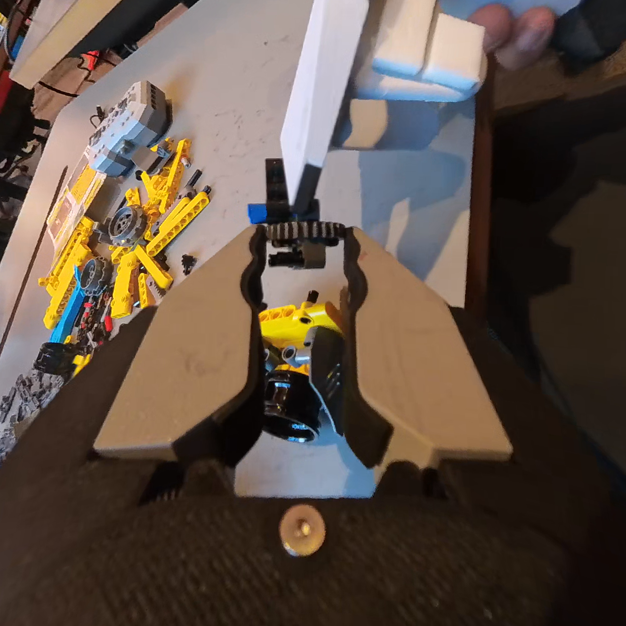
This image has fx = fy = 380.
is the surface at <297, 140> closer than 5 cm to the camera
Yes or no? No
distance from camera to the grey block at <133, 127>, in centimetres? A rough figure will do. 34 cm
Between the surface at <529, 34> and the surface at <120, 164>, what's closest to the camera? The surface at <529, 34>
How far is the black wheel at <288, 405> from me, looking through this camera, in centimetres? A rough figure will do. 17 cm
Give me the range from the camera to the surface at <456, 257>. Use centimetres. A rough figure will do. 16 cm
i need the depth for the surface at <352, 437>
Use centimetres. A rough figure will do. 8 cm
